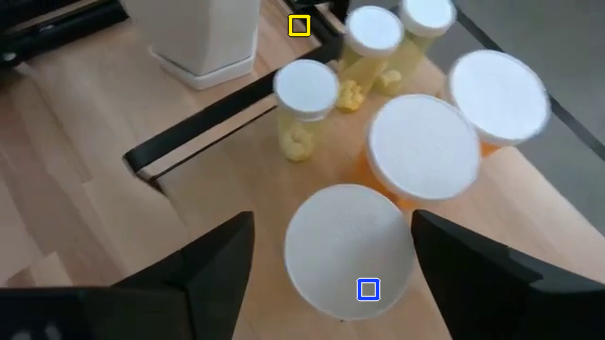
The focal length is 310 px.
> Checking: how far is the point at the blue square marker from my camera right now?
The camera is 9.9 cm from the point at the blue square marker.
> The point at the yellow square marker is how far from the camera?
Roughly 40.0 cm.
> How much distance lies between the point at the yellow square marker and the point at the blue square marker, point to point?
Just about 37.9 cm.
